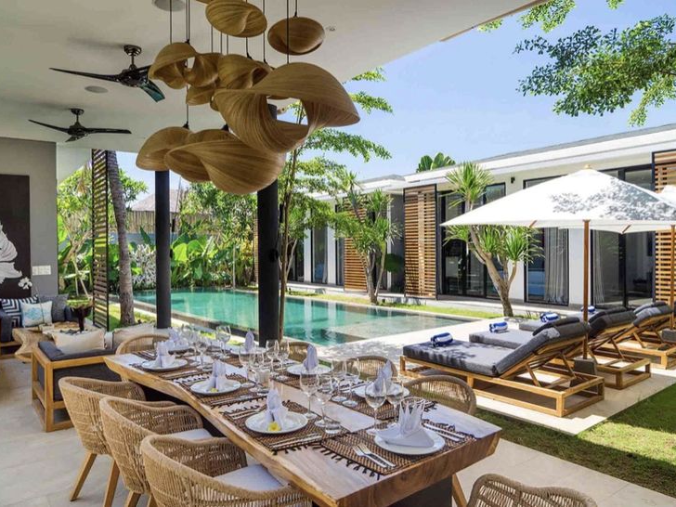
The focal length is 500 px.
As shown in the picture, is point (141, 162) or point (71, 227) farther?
point (71, 227)

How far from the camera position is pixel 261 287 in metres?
6.40

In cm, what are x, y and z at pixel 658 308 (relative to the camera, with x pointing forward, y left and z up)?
(683, -437, -75)

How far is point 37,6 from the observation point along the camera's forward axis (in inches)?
151

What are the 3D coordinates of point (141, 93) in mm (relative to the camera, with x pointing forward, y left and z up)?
(6067, 2382, 1943)

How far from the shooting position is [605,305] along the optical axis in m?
11.1

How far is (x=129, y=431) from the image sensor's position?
99.2 inches

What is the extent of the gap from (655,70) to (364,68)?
8.80 feet

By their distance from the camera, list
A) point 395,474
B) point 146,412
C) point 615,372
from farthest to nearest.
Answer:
point 615,372 > point 146,412 > point 395,474

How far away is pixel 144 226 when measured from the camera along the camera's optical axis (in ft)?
74.8

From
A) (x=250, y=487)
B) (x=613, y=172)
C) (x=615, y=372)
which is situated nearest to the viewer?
(x=250, y=487)

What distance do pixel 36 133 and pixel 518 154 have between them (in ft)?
32.7

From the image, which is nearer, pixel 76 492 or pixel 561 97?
pixel 76 492

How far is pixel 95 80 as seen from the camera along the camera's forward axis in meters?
5.50

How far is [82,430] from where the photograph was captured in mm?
3113

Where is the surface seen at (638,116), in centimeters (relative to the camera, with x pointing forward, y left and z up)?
(562, -336, 153)

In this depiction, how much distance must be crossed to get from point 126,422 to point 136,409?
1.63ft

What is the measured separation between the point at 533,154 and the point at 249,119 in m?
10.5

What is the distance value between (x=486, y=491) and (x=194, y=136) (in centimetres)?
247

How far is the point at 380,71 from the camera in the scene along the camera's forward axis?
8.42 m

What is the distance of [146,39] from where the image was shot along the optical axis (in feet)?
14.9

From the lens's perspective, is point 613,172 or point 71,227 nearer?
point 613,172

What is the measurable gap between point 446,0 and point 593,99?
1.58 m
